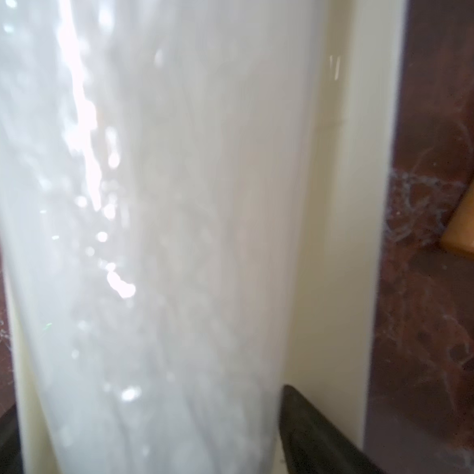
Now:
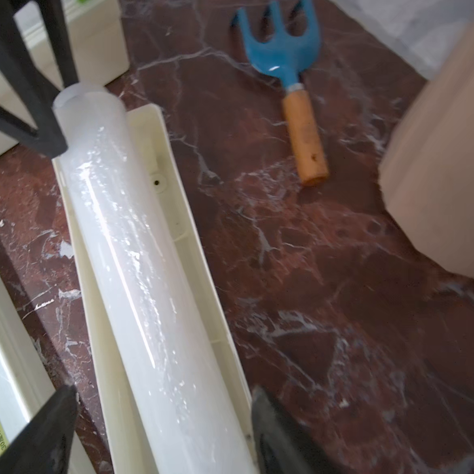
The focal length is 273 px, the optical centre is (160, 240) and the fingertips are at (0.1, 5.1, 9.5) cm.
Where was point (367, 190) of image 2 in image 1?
out of view
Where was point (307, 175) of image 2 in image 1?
[473, 243]
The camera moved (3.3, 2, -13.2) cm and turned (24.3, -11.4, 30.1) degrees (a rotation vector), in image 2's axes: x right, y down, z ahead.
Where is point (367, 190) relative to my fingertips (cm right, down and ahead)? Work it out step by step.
Same point in image 1: out of view, so can't triangulate
Depth: about 23.9 cm
Right of the camera: about 18.2 cm
Down from the camera: about -4.1 cm
Offset = (right, down, depth) - fingertips = (18.2, -4.1, 23.9) - (0.1, 5.1, 9.5) = (18.1, -9.2, 14.4) cm
Between the fingers? no
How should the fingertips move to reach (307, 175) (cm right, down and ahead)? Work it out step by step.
Same point in image 1: (473, 243)
Lens distortion: small
With the camera's turn undone = (473, 243) rotated by (-24.3, 11.4, -30.1) degrees = (591, 154)
Disparity in x = 591 - 307 = 284 px
Pixels from centre = 591 - 160 = 431 px
Depth = (focal length * move right - pixels from centre * move ahead) / disparity = (273 * 3.3 - 431 * (-13.2)) / 284 = (900.9 - (-5689.2)) / 284 = 6590.1 / 284 = 23.2 cm
Right of the camera: about 12.6 cm
Down from the camera: about -5.1 cm
Offset = (right, down, depth) - fingertips = (12.6, -5.1, 23.2) - (0.1, 5.1, 9.5) = (12.5, -10.2, 13.7) cm
Between the fingers? no
